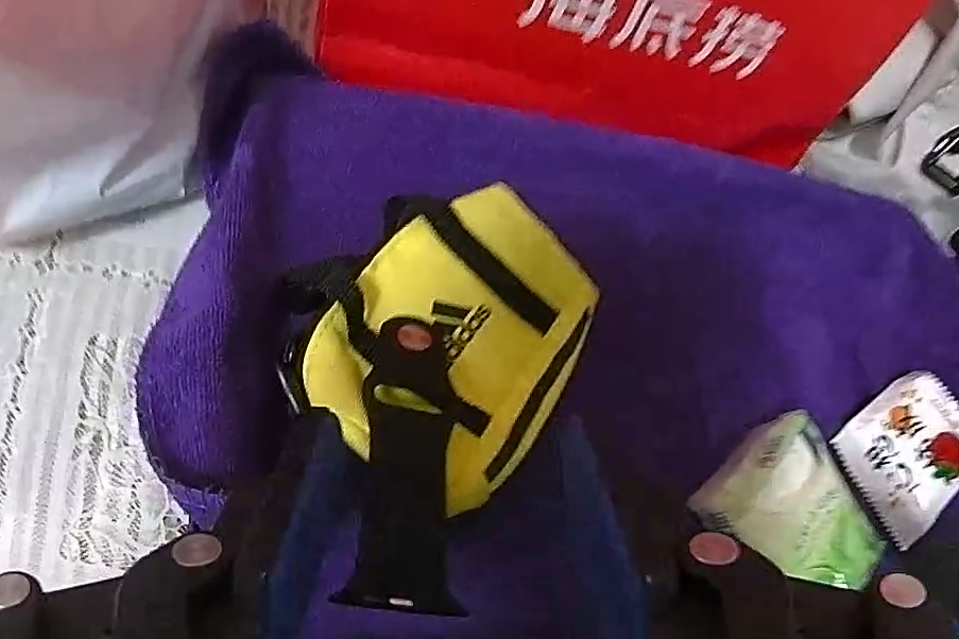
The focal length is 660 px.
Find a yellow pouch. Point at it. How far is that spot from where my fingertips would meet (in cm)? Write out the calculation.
Where the fingertips would meet: pixel (452, 430), depth ≈ 13.1 cm
Yellow pouch: pixel (473, 266), depth ≈ 21.4 cm
Forward = object depth - fingertip depth = 21.4 - 13.1 = 8.3 cm
Right of the fingertips ≈ 0.7 cm
Down from the fingertips ≈ -3.3 cm
Straight-line distance = √(forward² + right² + down²) = √(8.3² + 0.7² + (-3.3)²) = 9.0 cm
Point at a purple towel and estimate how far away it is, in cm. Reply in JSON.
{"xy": [756, 291], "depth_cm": 26.7}
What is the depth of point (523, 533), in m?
0.20
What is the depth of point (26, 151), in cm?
15.8
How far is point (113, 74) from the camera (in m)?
0.16
